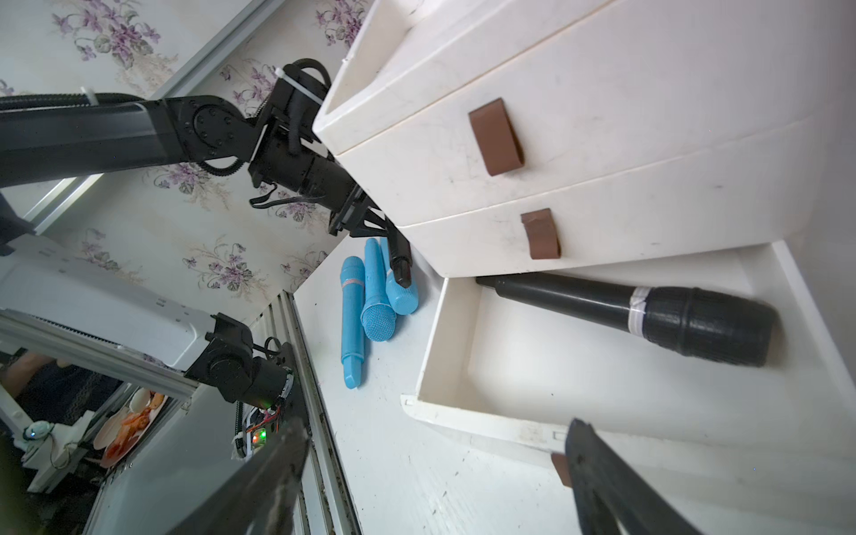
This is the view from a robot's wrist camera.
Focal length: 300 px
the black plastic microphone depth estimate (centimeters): 18.7
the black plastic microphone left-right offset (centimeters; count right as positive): 17.6
